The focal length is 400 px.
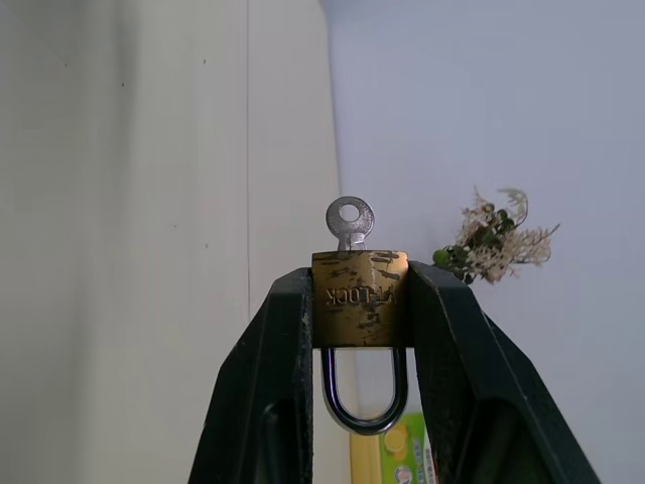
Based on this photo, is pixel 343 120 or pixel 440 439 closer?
pixel 440 439

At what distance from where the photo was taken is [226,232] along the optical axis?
0.31 meters

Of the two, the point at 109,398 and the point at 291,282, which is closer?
the point at 291,282

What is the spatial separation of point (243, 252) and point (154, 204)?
0.12 m

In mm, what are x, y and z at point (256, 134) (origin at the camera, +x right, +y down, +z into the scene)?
(-60, -105, 391)

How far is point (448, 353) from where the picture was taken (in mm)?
69

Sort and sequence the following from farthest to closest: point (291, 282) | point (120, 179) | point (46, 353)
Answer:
point (120, 179) > point (46, 353) > point (291, 282)

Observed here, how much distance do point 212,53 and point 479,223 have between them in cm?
41.7

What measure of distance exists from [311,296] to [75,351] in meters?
0.12

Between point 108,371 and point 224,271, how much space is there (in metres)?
0.13

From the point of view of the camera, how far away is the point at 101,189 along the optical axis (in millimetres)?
188

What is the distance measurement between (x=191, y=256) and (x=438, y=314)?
8.24 inches

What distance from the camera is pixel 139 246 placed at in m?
0.21

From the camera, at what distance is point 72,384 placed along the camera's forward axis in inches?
6.21

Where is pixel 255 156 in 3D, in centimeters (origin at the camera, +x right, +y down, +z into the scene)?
(-5.9, -8.1, 38.2)

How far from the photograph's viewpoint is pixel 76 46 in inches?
7.25

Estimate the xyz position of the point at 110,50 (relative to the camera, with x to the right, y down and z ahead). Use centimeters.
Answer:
(-10.9, -10.1, 20.7)

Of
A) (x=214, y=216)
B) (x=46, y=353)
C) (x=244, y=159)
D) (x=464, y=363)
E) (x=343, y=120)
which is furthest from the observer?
(x=343, y=120)

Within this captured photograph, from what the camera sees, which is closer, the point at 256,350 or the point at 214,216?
the point at 256,350

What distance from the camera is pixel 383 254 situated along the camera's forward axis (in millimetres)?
97

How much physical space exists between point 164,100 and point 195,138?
0.04 metres

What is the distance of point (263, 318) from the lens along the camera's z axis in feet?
0.25

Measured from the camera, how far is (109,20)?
0.686 ft
